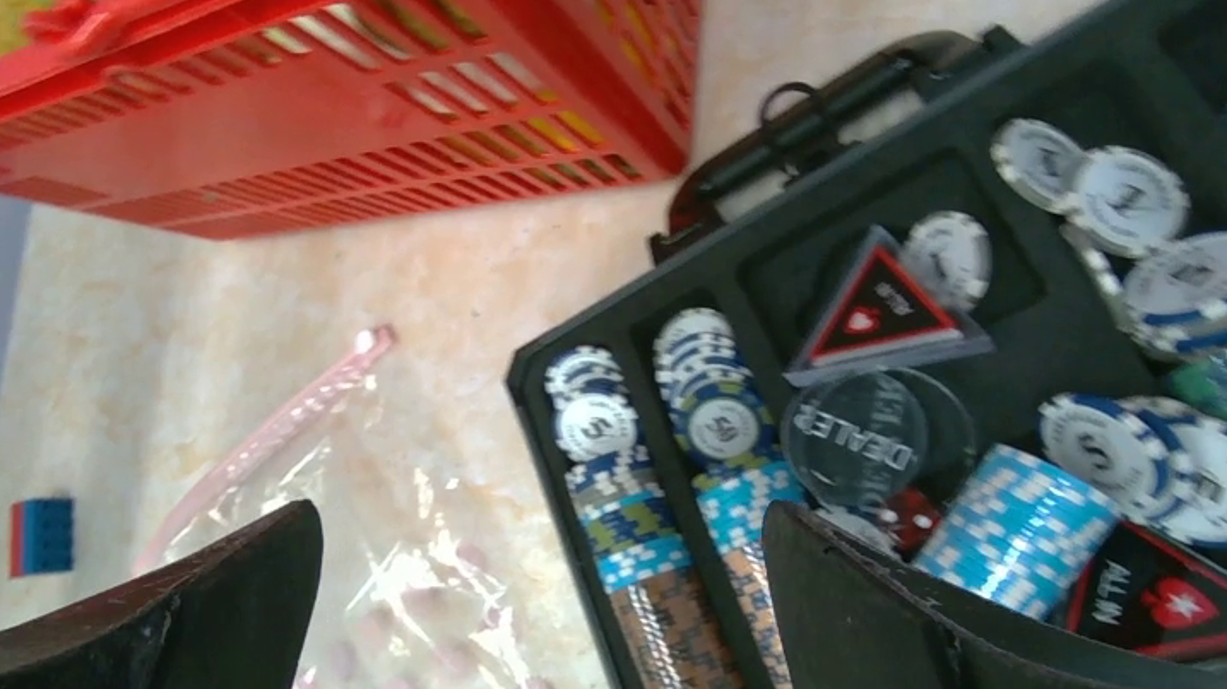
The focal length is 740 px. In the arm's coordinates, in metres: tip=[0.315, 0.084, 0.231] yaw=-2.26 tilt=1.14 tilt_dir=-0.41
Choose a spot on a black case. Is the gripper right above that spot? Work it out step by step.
Black case: pixel (1133, 79)
Going straight down, the gripper lands at: (793, 535)
Offset right in the picture ≈ 0.135 m
Offset up in the picture ≈ 0.149 m
Picture right, in the arm's axes = (cos(yaw), sin(yaw)) = (cos(-2.26), sin(-2.26)) = (-0.636, -0.772)
Picture up, in the arm's axes = (-sin(yaw), cos(yaw)) = (0.772, -0.636)
Move = offset right × picture right + offset up × picture up = 0.135 × (-0.636, -0.772) + 0.149 × (0.772, -0.636) = (0.029, -0.199) m
Target = tip + move = (0.315, 0.084) + (0.029, -0.199) = (0.344, -0.115) m
Distance to move = √(0.029² + (-0.199)²) = 0.201 m
Lined up (within 0.02 m)? 0.201 ≥ 0.02, so no
